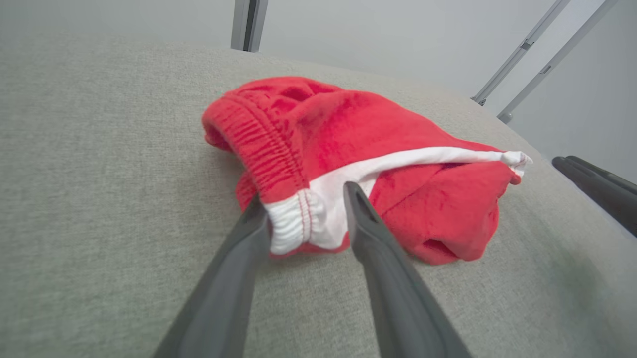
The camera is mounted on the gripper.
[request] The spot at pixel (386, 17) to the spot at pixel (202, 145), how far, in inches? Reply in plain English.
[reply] The straight-line distance between the spot at pixel (386, 17) and the spot at pixel (202, 145) is 27.5 in.
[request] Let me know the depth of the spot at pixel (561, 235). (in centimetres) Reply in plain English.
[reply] Measured from the camera, the spot at pixel (561, 235) is 25.9 cm away.
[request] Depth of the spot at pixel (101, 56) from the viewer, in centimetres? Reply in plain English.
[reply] The distance from the camera to the spot at pixel (101, 56) is 20.6 cm.
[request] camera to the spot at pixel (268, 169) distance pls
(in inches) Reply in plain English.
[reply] The spot at pixel (268, 169) has a depth from the camera of 3.6 in.
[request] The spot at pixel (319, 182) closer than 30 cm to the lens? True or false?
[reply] true
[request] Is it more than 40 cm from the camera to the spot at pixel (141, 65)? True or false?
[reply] false
